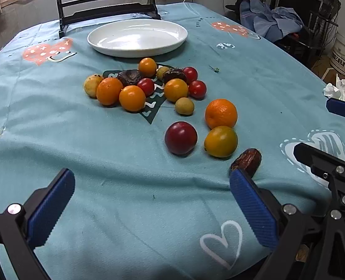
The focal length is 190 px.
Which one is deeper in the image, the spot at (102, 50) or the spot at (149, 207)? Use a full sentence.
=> Comparing the spot at (149, 207) with the spot at (102, 50), the object at greater depth is the spot at (102, 50).
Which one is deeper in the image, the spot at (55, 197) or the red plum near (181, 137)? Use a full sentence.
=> Comparing the red plum near (181, 137) with the spot at (55, 197), the object at greater depth is the red plum near (181, 137).
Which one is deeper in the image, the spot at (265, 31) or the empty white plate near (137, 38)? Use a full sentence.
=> Comparing the empty white plate near (137, 38) with the spot at (265, 31), the object at greater depth is the spot at (265, 31).
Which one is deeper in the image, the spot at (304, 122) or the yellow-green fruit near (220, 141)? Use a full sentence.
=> Comparing the yellow-green fruit near (220, 141) with the spot at (304, 122), the object at greater depth is the spot at (304, 122).
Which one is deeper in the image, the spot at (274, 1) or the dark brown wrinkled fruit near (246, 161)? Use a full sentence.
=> Comparing the dark brown wrinkled fruit near (246, 161) with the spot at (274, 1), the object at greater depth is the spot at (274, 1).
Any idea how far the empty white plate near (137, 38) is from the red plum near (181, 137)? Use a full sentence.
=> The direct distance between the empty white plate near (137, 38) and the red plum near (181, 137) works out to 364 millimetres.
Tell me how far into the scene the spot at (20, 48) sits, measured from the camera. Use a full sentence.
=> The spot at (20, 48) lies at roughly 392 millimetres from the camera.
